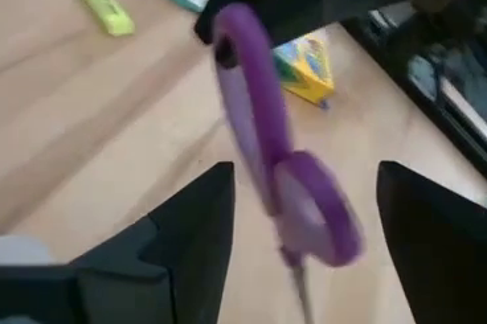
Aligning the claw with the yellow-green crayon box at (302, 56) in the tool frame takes 0.026 m to the right and 0.048 m down.
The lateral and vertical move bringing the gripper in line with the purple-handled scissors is 0.000 m to the right and 0.005 m down.
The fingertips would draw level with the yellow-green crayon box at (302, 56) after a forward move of 0.314 m.
